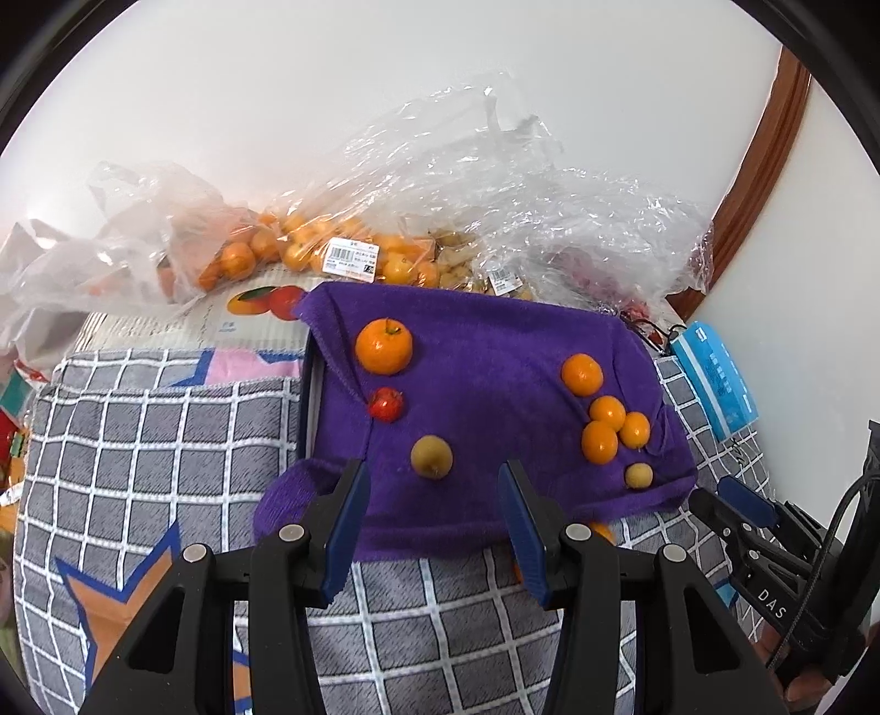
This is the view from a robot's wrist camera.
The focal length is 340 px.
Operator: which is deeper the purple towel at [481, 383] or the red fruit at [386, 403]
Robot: purple towel
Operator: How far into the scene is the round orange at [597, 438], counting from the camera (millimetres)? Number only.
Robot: 246
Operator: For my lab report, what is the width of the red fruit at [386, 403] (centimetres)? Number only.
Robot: 2.4
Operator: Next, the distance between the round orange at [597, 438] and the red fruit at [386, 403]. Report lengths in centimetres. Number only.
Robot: 16.7
